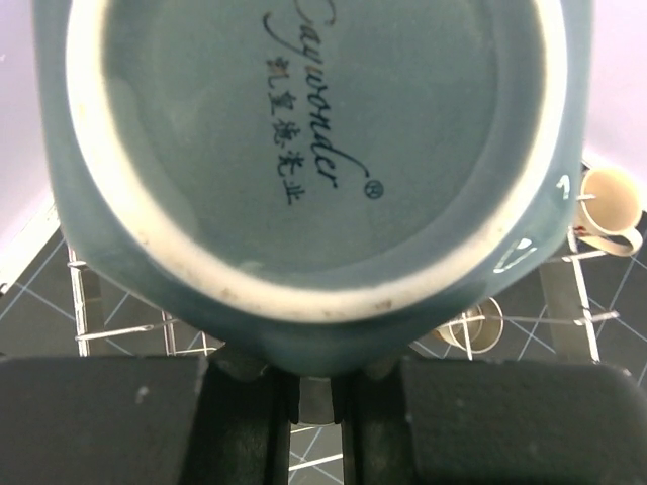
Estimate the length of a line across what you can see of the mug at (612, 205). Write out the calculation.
Actual size ≈ 10.9 cm
Edges: (604, 251), (620, 169)
Apparent size = √((620 - 604)² + (251 - 169)²) = 84 px
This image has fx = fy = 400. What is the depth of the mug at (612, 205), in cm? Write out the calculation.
Depth = focal length · actual size / apparent size = 400 · 10.9 / 84 = 51.9 cm
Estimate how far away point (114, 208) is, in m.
0.06
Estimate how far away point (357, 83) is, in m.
0.07
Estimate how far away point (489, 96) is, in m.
0.07
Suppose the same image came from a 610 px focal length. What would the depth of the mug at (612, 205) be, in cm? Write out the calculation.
Depth = focal length · actual size / apparent size = 610 · 10.9 / 84 = 79.2 cm
